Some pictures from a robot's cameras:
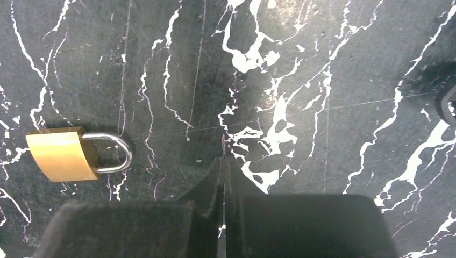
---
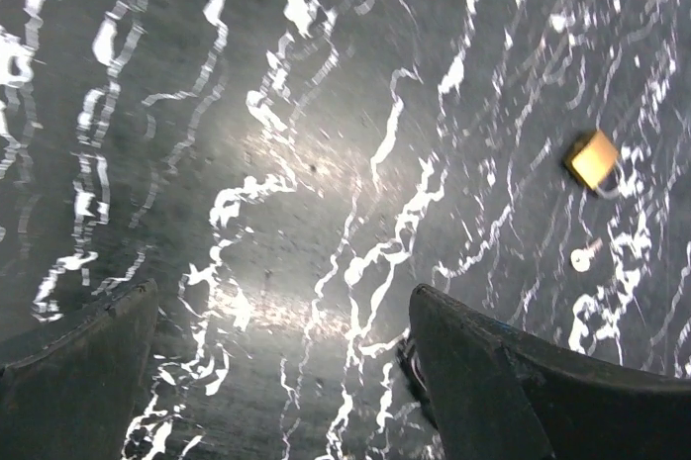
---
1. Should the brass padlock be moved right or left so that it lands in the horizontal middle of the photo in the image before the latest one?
right
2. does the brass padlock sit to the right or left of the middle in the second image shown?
right
